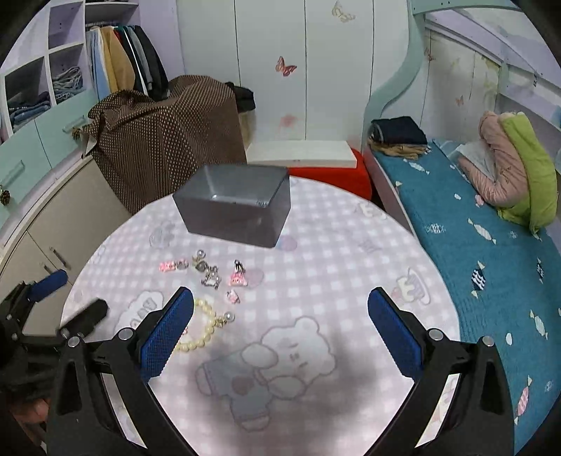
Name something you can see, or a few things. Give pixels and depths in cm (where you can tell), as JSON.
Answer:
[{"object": "brown dotted cloth", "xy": [165, 140], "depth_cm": 58.0}, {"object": "teal sheet", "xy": [473, 239]}, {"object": "red bench", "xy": [330, 175], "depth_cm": 111.1}]

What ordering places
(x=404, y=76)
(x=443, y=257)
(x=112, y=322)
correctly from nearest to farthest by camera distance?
(x=112, y=322)
(x=443, y=257)
(x=404, y=76)

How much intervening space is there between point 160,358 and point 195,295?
178mm

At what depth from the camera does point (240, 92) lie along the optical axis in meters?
0.959

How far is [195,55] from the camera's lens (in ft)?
3.032

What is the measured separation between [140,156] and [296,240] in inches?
27.73

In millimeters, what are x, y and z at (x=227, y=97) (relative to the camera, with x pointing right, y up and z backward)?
(-233, 574, -805)

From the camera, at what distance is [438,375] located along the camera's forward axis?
4.2cm

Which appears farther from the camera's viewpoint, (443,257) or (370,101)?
(370,101)

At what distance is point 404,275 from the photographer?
23.0 cm

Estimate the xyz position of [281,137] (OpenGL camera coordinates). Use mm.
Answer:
(5, 594, -1328)

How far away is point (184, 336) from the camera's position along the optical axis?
7.73 inches

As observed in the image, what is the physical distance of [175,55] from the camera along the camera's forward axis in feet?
2.861

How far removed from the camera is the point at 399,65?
34.44 inches

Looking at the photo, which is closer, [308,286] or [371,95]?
[308,286]

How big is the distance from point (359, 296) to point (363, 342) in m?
0.053

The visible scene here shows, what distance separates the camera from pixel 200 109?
655 mm

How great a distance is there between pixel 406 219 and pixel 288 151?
0.750 meters
